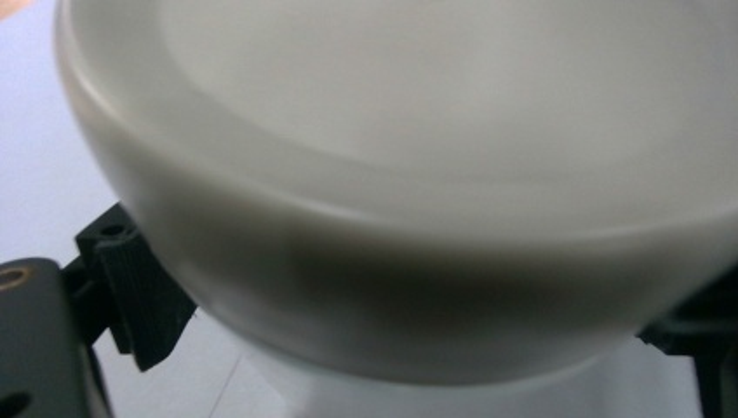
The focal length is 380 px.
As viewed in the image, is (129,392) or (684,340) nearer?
(684,340)

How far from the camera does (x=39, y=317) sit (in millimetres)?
61

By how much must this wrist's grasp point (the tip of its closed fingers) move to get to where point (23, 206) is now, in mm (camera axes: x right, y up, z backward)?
(-192, -3, -96)

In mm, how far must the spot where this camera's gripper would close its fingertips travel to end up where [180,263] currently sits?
55

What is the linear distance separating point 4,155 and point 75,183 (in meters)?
0.050

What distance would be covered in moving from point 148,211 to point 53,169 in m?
0.198

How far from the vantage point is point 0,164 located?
21.8cm

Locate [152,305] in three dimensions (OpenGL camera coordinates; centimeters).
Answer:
(-4.4, -2.0, -7.6)

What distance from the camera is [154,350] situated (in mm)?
78

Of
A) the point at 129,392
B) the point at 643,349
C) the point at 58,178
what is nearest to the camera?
the point at 129,392

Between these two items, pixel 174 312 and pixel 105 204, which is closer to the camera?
pixel 174 312

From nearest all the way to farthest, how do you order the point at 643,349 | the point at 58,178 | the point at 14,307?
the point at 14,307 → the point at 643,349 → the point at 58,178

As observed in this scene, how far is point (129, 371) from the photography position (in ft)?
0.537

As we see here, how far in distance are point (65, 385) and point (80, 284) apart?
0.031 meters

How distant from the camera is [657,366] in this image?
7.09 inches

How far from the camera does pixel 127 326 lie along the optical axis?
0.075 m

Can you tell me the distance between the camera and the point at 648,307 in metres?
0.072

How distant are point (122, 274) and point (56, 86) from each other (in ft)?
0.878

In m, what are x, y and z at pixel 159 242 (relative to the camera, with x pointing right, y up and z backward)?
(-0.044, -0.007, -0.079)

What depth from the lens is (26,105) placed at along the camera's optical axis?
0.804 ft

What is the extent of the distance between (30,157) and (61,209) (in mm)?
49

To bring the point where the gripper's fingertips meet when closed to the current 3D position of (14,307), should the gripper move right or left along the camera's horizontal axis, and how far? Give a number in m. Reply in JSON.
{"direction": "left", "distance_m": 0.064}

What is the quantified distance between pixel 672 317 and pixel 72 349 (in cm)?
9.9

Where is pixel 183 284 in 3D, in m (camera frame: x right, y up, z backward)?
(-0.040, -0.016, -0.081)

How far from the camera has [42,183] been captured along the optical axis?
21.2cm

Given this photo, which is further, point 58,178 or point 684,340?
point 58,178

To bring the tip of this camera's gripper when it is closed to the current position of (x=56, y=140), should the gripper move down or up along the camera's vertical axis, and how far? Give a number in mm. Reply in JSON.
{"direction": "up", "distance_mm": 38}
